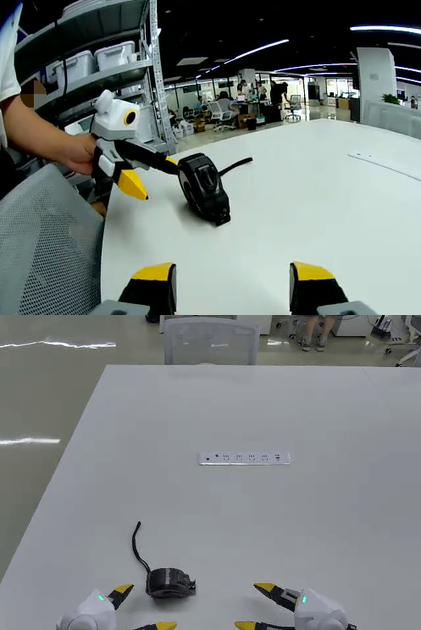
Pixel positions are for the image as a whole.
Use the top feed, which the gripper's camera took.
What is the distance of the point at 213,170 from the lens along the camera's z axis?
245mm

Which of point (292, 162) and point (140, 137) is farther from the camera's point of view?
point (140, 137)

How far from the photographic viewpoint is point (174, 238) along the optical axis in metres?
0.22

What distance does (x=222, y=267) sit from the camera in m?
0.16

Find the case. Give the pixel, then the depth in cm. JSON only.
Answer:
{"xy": [204, 187], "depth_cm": 23.3}

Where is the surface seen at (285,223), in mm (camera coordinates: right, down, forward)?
(97, 84, 205)

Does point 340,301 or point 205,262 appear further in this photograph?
point 205,262

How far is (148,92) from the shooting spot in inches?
57.21

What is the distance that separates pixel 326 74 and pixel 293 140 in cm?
619.5

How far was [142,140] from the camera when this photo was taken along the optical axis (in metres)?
1.21

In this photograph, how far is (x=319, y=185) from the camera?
26.9 centimetres

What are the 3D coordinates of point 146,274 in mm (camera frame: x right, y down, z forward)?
(-39, 64, 81)

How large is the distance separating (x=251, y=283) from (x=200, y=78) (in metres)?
6.47

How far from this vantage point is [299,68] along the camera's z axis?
513.4cm

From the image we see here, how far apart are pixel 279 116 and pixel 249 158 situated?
502.3 cm

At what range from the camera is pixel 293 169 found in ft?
1.14

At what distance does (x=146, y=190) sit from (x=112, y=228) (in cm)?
13.9

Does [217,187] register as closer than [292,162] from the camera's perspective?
Yes
